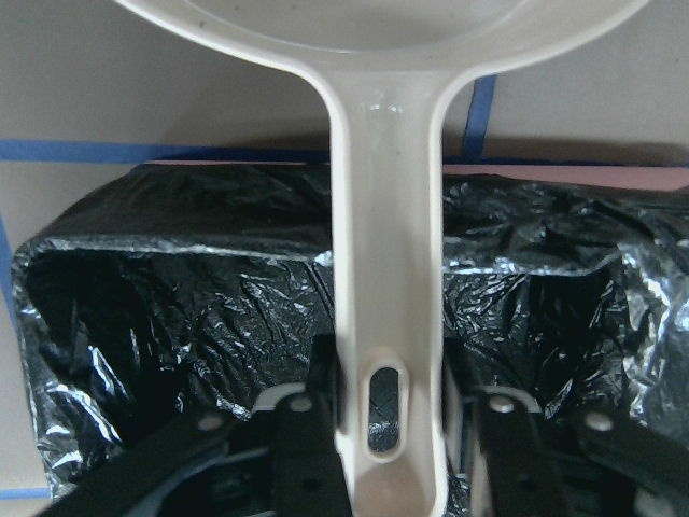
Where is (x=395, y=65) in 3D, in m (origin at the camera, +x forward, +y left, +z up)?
(0.140, -0.013, 0.054)

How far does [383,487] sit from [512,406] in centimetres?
6.2

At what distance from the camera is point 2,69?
211 millimetres

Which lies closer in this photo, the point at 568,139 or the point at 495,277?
the point at 568,139

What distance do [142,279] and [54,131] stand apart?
0.252 feet

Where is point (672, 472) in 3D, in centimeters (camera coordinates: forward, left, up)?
(8.9, -5.8, -3.9)

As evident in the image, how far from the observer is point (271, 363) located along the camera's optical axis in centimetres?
27.7

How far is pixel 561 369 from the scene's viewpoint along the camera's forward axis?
29.8 centimetres

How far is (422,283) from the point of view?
0.465 ft

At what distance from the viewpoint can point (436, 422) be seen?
0.466 feet

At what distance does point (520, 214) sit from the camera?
6.72 inches

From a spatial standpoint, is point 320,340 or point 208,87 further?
point 208,87

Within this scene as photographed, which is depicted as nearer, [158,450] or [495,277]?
[158,450]

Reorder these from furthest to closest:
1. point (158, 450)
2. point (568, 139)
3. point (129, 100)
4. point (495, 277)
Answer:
point (495, 277) > point (568, 139) > point (129, 100) > point (158, 450)

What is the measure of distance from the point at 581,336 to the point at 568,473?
0.677 feet

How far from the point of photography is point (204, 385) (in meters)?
0.275

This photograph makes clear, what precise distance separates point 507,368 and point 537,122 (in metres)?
0.145

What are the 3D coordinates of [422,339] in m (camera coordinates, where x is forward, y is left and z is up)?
(0.143, -0.021, -0.024)

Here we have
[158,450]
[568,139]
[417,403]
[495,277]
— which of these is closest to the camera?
[158,450]

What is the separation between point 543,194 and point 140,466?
150 millimetres

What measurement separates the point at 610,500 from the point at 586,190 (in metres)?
0.111

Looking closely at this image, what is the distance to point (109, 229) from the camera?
160 mm

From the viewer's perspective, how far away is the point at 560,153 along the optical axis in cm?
25.8
